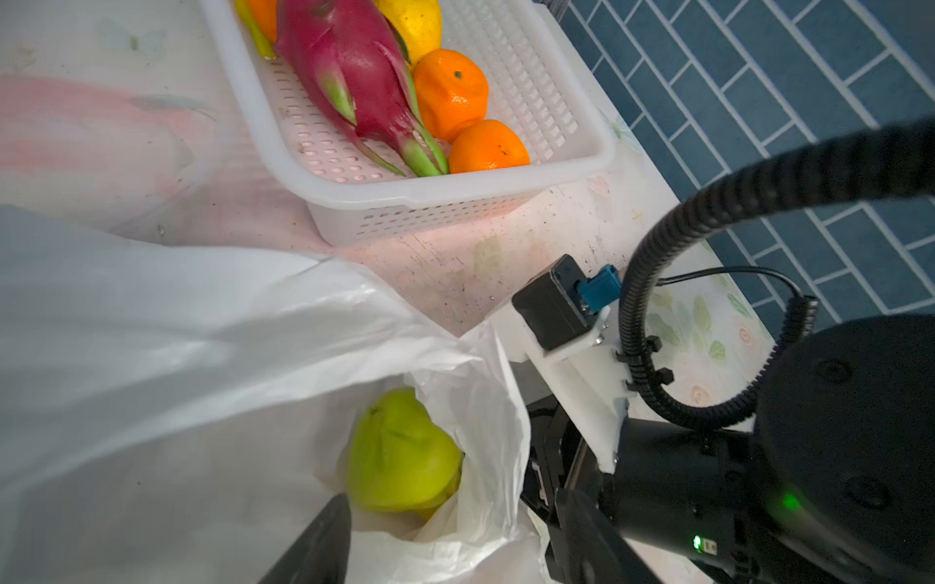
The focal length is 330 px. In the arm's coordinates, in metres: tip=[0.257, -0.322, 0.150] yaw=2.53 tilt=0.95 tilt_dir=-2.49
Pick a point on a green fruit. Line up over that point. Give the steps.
Green fruit: pixel (400, 455)
Going straight down, the gripper lands at: (384, 496)
Error right in the image ≈ 0.005 m
Error up in the image ≈ 0.018 m
Image right, in the arm's axes = (cos(yaw), sin(yaw)) = (cos(2.53), sin(2.53)) = (-0.819, 0.574)
Image up, in the arm's axes = (-sin(yaw), cos(yaw)) = (-0.574, -0.819)
Move = error right · image right + error up · image up = 0.005 · (-0.819, 0.574) + 0.018 · (-0.574, -0.819) = (-0.014, -0.012) m
Target = tip + move = (0.257, -0.322) + (-0.014, -0.012) = (0.243, -0.334) m
Distance to move = √((-0.014)² + (-0.012)²) = 0.018 m
Lined up before moving (within 0.02 m)? 0.018 < 0.02, so yes
